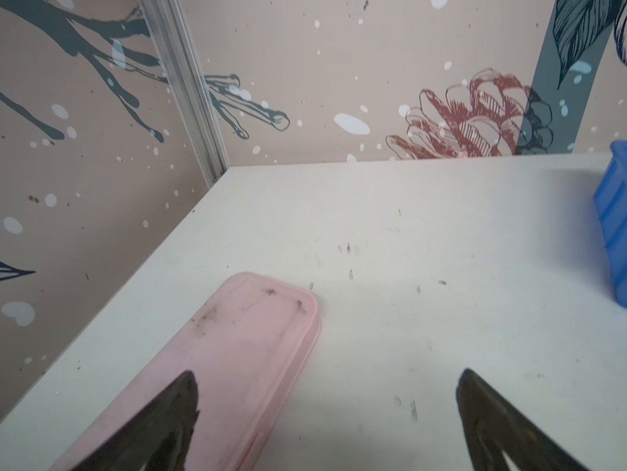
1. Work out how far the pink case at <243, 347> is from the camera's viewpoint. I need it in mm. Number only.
180
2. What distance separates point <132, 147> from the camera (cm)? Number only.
37.2
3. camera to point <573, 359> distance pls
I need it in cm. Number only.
17.3
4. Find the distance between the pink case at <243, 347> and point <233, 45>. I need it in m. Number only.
0.436
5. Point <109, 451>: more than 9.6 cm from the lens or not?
no
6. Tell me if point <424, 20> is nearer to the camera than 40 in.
yes
